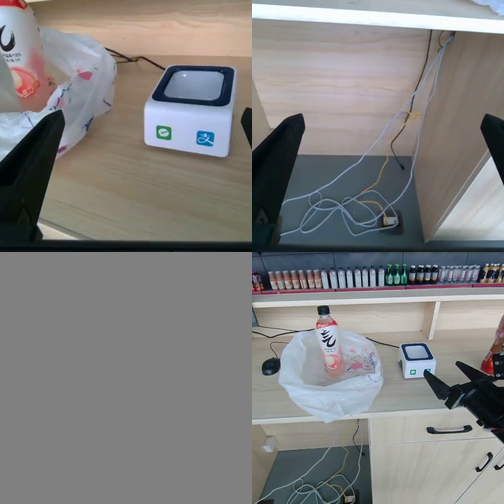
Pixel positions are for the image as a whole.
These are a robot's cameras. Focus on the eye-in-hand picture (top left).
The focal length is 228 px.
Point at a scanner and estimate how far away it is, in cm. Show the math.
Location: (192, 120)
Opposite edges: (144, 105), (233, 112)
Size in the image = sqrt((233 - 144)^2 + (112 - 105)^2) = 89 px
Real size ≈ 9.5 cm
Distance = focal length * real size / size in the image = 228 * 9.5 / 89 = 24.3 cm
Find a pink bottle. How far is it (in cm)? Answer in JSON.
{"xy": [12, 48], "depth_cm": 32.2}
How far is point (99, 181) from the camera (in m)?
0.245
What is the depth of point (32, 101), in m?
0.365
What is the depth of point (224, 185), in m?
0.223
